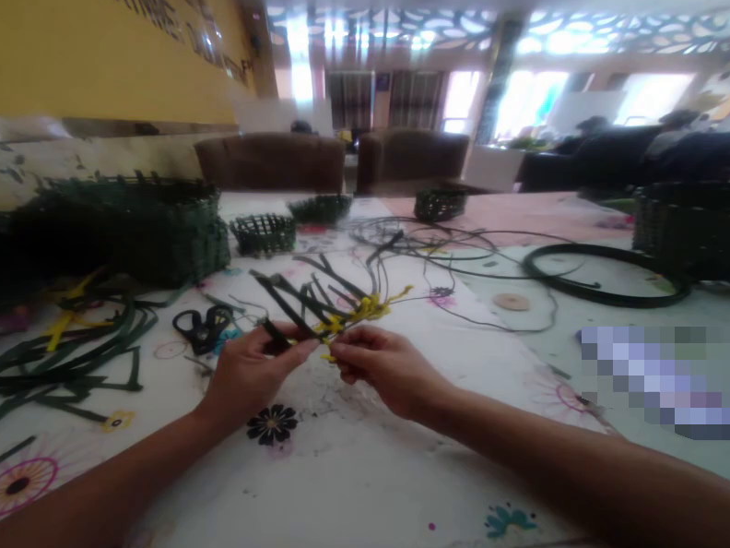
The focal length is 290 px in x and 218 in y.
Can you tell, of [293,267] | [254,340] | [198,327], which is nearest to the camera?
[254,340]

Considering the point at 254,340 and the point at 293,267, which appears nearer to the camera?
the point at 254,340

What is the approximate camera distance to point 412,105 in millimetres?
5164

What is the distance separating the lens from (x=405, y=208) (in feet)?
3.427

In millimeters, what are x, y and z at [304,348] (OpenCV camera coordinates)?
(-59, 94, 268)

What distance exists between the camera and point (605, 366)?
0.402 m

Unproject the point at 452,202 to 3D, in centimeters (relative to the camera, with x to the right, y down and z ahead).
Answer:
(26.4, -28.8, 91.1)

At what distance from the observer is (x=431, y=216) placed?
91.4cm

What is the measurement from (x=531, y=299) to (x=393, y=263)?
26.8cm

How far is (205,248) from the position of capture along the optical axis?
0.506 meters

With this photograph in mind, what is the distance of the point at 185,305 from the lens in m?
0.467

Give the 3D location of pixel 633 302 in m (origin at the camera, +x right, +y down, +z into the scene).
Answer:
(0.456, 0.065, 0.513)

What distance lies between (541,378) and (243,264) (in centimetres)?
59.5

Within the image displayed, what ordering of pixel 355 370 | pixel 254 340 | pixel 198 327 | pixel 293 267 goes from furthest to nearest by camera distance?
pixel 293 267, pixel 198 327, pixel 355 370, pixel 254 340

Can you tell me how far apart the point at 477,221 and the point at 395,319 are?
2.105ft

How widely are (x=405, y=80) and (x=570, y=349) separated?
589.5 centimetres

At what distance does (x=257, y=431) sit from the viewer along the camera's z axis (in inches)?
10.72

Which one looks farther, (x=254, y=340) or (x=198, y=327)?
(x=198, y=327)

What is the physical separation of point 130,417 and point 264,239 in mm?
519

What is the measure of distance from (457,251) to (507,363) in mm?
399

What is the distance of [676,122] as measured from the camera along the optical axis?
3.080 meters

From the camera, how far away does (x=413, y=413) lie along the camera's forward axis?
0.237 meters

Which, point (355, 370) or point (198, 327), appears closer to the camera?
point (355, 370)
